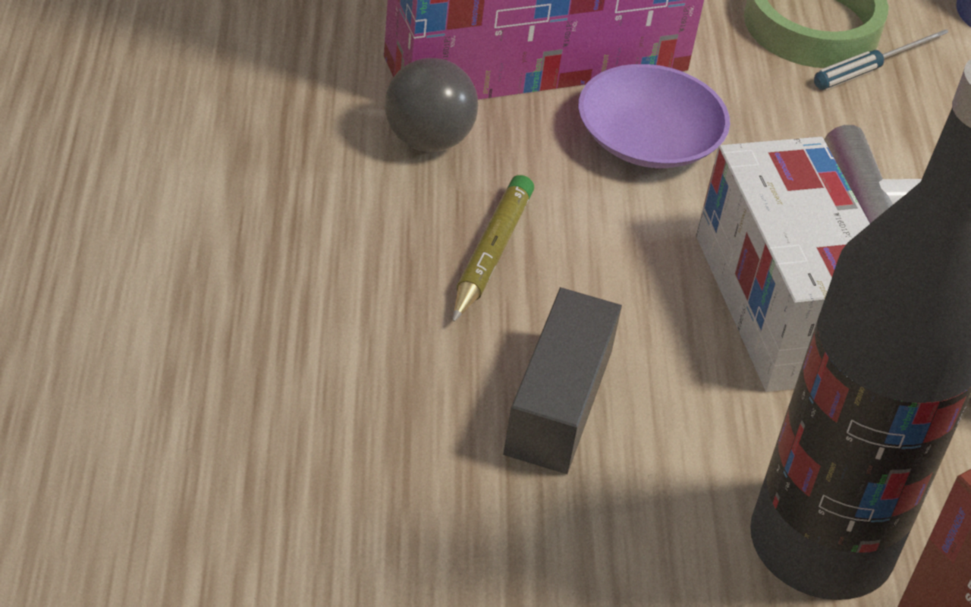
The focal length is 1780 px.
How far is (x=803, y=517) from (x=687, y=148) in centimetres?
32.7

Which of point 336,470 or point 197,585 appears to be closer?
point 197,585

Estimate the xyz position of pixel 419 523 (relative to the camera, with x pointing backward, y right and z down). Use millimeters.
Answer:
(-896, -33, 111)

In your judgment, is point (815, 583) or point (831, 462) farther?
point (815, 583)

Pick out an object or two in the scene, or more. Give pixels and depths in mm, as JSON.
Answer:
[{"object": "box", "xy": [777, 244], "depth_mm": 959}, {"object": "screwdriver", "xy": [860, 64], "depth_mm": 1180}]

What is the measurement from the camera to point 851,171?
1.084 m

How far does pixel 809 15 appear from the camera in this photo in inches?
48.57

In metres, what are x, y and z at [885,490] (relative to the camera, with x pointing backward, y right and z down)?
(-0.826, 0.185, 0.087)

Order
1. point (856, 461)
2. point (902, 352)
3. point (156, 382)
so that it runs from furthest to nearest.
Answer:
point (156, 382), point (856, 461), point (902, 352)

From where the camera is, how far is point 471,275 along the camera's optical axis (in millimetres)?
1002

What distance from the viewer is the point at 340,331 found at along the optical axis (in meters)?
0.983

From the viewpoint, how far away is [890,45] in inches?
47.99

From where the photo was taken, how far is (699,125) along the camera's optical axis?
3.696 feet

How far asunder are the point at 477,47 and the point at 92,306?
0.292 metres

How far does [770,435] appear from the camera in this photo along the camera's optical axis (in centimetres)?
96.1

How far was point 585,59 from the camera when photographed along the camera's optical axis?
1138 mm

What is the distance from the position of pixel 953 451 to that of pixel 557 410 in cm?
22.7

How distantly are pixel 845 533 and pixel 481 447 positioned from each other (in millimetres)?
196
